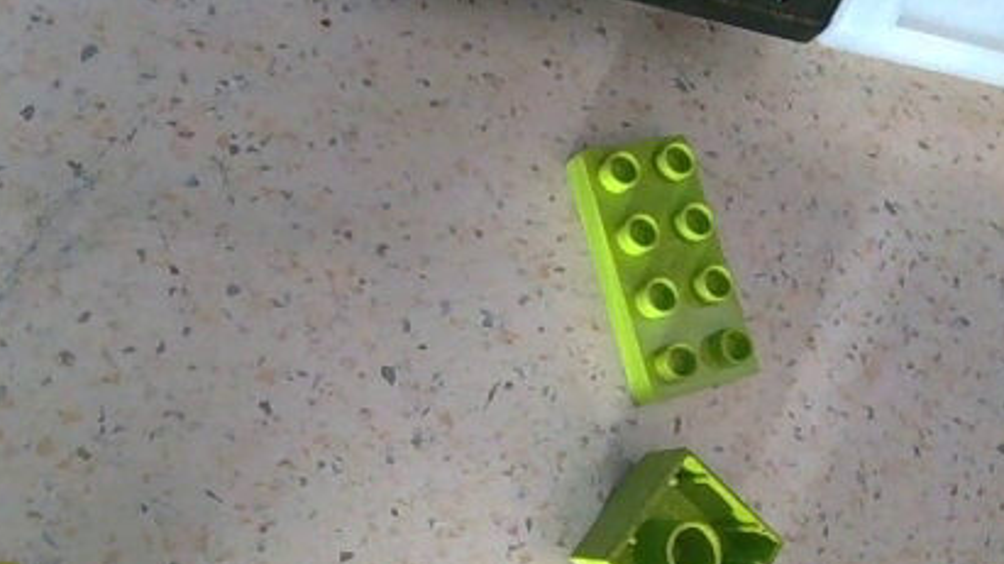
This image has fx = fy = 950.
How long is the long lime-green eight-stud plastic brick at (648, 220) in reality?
6.0 cm.
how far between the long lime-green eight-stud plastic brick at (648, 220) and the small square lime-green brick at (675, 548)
7.6 cm.
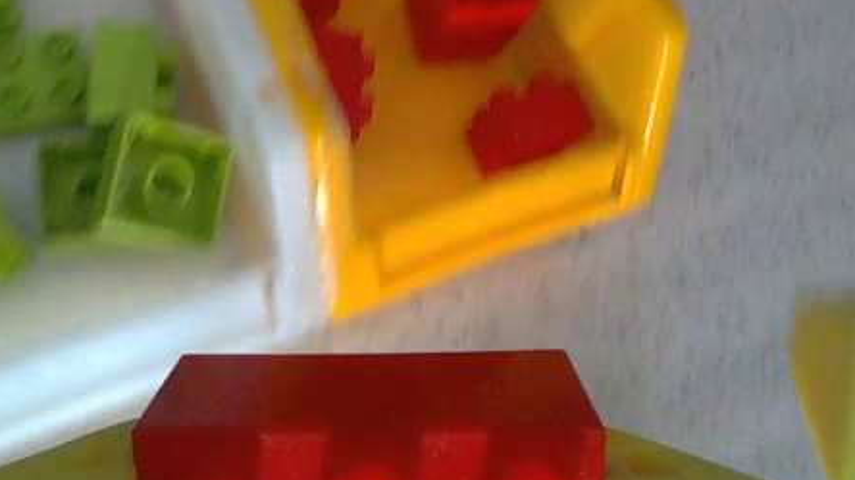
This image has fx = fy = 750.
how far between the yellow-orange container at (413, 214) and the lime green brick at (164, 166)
7.1 cm.
